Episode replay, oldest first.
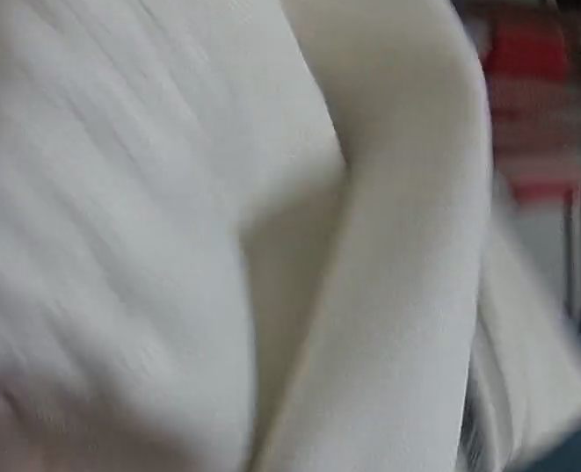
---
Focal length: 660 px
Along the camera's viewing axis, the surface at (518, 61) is 1.31 m out.
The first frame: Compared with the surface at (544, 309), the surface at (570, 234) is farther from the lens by 1.34 m.
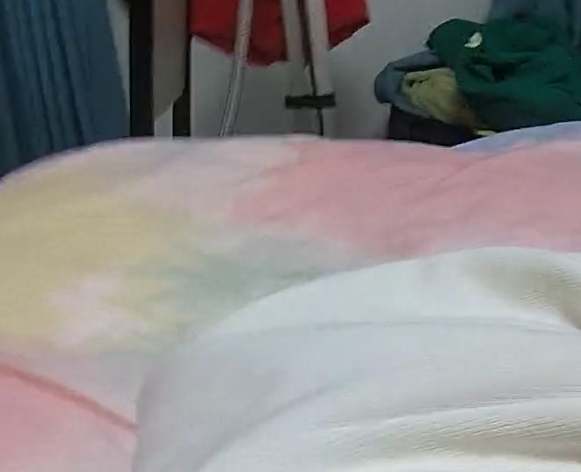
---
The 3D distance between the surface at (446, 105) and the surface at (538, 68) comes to 0.22 m.
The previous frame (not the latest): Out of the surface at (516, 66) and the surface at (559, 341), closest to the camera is the surface at (559, 341).
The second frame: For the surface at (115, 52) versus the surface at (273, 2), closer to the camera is the surface at (273, 2).
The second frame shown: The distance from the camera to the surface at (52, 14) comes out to 1.75 m.
